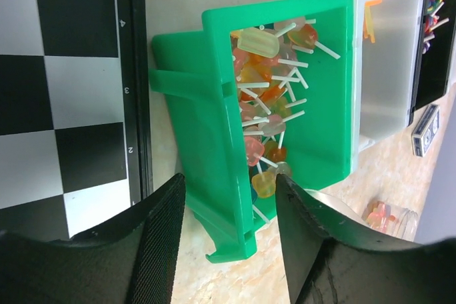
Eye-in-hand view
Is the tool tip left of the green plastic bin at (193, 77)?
no
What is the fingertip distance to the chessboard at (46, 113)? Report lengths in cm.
9.7 centimetres
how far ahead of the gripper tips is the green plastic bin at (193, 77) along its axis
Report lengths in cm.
3.7 centimetres
